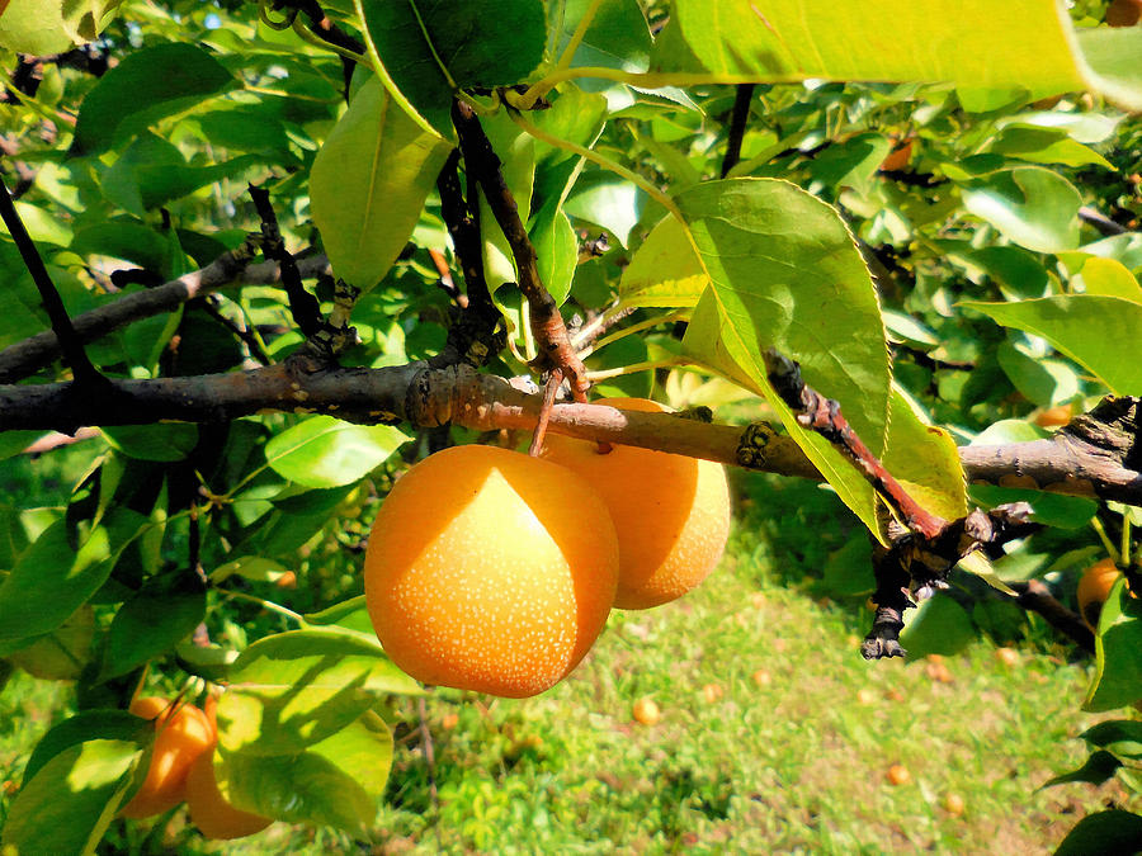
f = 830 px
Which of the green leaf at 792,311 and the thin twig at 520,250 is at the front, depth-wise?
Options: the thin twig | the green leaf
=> the green leaf
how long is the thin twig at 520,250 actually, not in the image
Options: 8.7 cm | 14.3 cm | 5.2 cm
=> 8.7 cm
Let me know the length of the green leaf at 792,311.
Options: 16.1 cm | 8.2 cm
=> 8.2 cm
